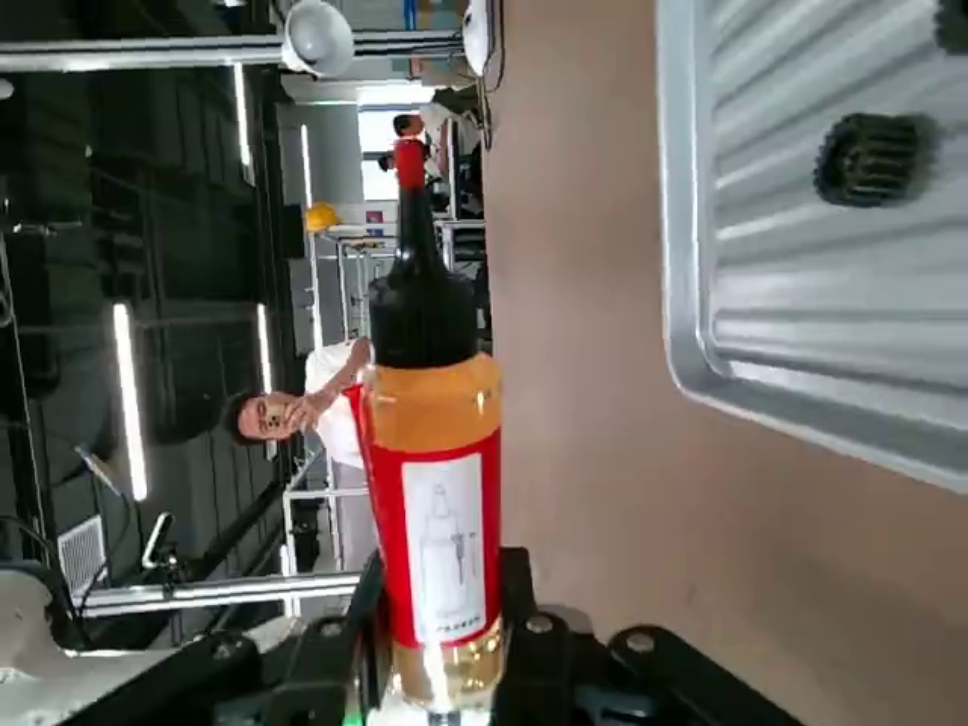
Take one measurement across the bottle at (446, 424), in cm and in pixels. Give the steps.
Actual size ≈ 2.8 cm
Opposite edges: (360, 426), (499, 424)
Size in pixels = √((499 − 360)² + (426 − 424)²) = 139 px
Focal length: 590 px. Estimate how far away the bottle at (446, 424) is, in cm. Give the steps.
Distance from the camera = focal length × actual size ÷ size in pixels = 590 × 2.8 ÷ 139 = 11.9 cm
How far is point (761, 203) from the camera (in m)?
0.199
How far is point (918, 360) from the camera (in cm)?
13.6
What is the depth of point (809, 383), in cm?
17.6
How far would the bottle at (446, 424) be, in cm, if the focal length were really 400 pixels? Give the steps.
Distance from the camera = focal length × actual size ÷ size in pixels = 400 × 2.8 ÷ 139 = 8.1 cm
